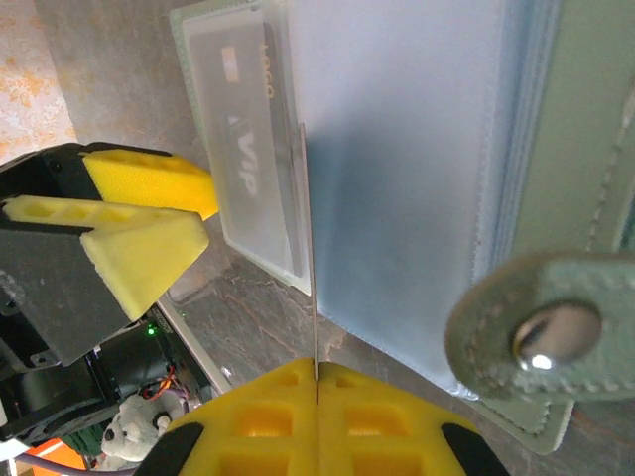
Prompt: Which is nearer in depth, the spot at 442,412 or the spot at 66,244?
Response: spot at 442,412

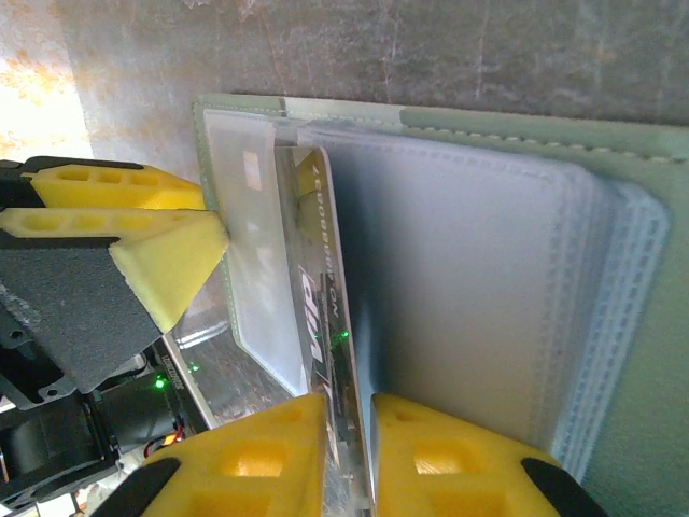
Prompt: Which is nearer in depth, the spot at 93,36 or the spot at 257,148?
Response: spot at 257,148

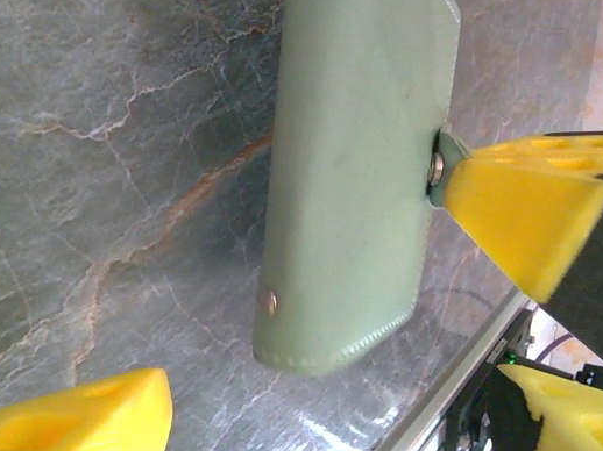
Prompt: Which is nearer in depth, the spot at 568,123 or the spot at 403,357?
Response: spot at 403,357

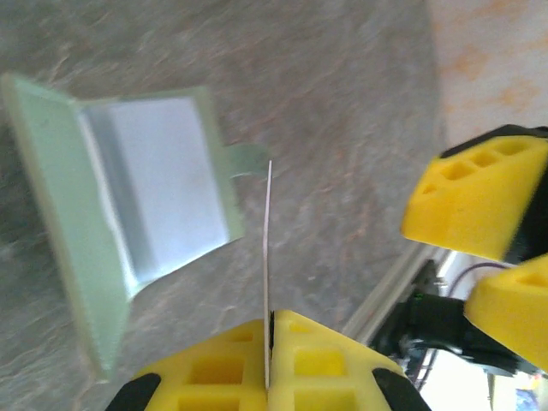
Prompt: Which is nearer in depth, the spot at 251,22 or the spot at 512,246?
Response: spot at 512,246

